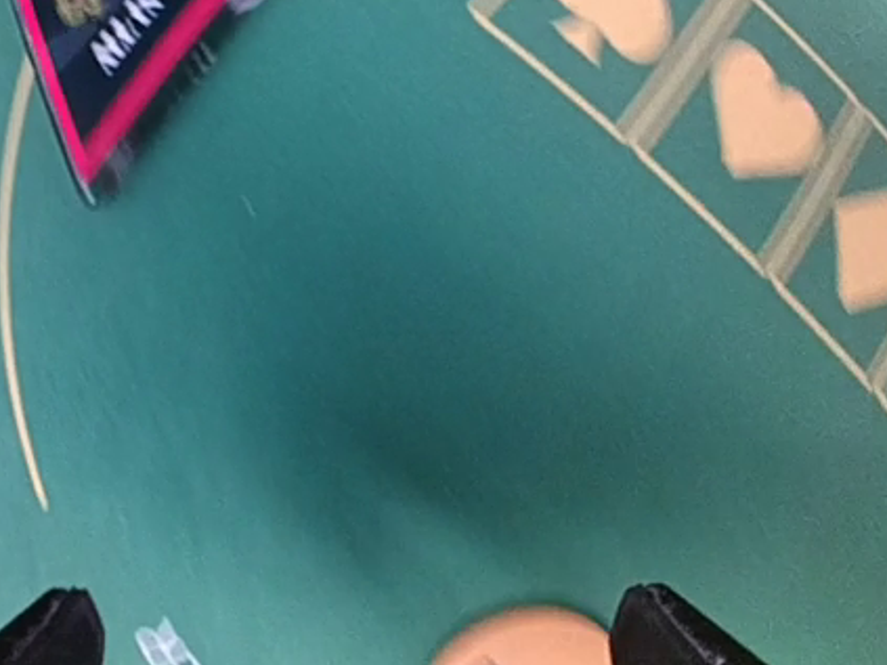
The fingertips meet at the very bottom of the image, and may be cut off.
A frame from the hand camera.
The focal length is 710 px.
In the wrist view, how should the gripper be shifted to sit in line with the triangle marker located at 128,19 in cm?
left 4.6cm, then up 7.7cm
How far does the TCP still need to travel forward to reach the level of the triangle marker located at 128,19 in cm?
8.2cm
